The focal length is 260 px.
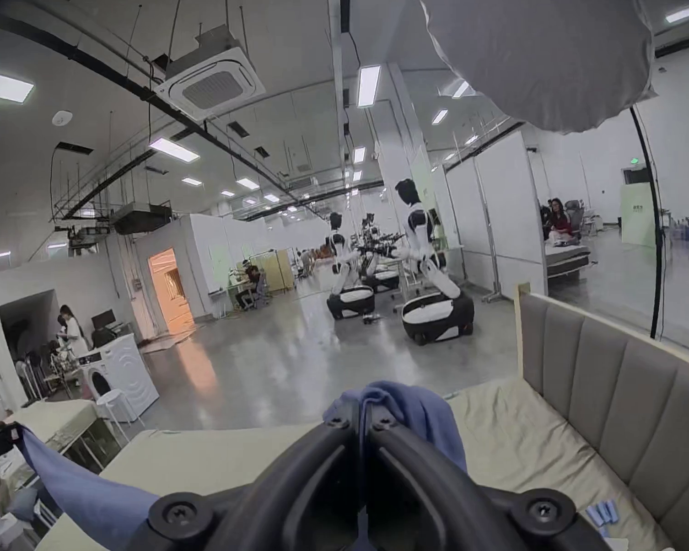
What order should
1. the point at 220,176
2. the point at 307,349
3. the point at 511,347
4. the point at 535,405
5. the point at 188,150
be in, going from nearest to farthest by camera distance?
1. the point at 535,405
2. the point at 511,347
3. the point at 307,349
4. the point at 188,150
5. the point at 220,176

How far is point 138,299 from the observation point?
20.644ft

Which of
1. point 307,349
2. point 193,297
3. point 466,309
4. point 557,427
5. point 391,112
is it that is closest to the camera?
point 557,427

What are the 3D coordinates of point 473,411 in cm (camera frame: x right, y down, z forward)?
(45.5, 47.9, 76.2)

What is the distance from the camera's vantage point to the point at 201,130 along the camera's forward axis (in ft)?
11.945

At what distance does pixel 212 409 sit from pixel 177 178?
352.58 inches

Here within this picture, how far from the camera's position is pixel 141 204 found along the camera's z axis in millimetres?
5281

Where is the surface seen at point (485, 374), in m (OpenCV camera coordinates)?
(1.027, 0.709, 1.621)

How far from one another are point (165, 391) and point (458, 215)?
191.81 inches

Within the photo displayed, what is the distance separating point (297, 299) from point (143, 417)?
488.9 centimetres

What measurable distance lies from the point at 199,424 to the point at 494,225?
3751 mm

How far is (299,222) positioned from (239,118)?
373.2 cm

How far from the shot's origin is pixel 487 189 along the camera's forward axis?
8.739ft

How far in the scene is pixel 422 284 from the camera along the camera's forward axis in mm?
4826

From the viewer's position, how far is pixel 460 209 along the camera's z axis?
3580mm

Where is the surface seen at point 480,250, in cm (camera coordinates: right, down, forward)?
(186.4, -37.5, 327.8)

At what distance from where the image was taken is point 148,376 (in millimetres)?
2378

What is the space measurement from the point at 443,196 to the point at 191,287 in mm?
6985

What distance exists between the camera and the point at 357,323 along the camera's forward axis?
366.7cm

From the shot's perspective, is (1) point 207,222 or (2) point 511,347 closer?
(2) point 511,347

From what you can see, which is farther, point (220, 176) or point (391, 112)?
point (220, 176)

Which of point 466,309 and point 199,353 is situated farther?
point 199,353

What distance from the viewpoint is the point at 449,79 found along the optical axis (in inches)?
225.48
